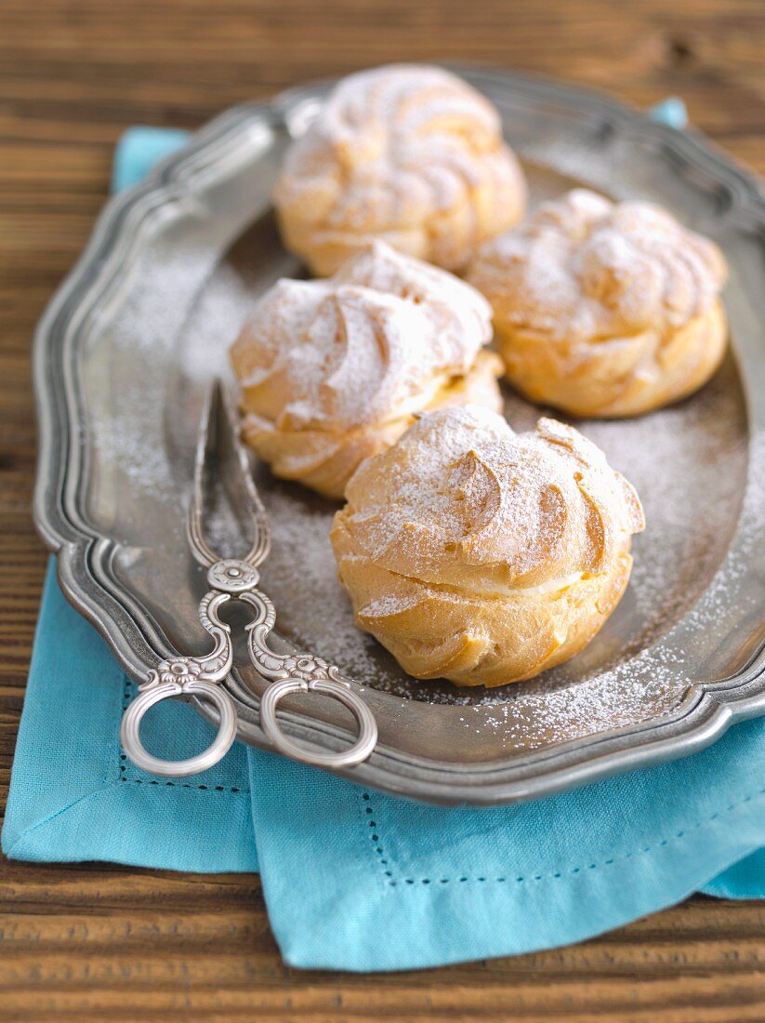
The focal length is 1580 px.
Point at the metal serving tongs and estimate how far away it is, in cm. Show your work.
Location: (257, 631)
Edges: (212, 388), (279, 750)
Apparent span = sqrt((279 - 212)**2 + (750 - 388)**2) = 368 px
Real span ~ 9.7 cm
Depth = focal length * real span / apparent span = 1580 * 9.7 / 368 = 41.6 cm
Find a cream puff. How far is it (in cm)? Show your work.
Location: (483, 544)
Edges: (339, 565), (643, 523)
Apparent span = sqrt((643 - 339)**2 + (565 - 523)**2) = 307 px
Real span ~ 8.4 cm
Depth = focal length * real span / apparent span = 1580 * 8.4 / 307 = 43.2 cm
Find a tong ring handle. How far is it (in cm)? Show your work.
Location: (191, 763)
Edges: (121, 742), (235, 715)
Apparent span = sqrt((235 - 121)**2 + (742 - 715)**2) = 117 px
Real span ~ 2.9 cm
Depth = focal length * real span / apparent span = 1580 * 2.9 / 117 = 39.2 cm
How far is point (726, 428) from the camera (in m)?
0.535
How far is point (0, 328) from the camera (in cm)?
57.7
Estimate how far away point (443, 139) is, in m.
0.564
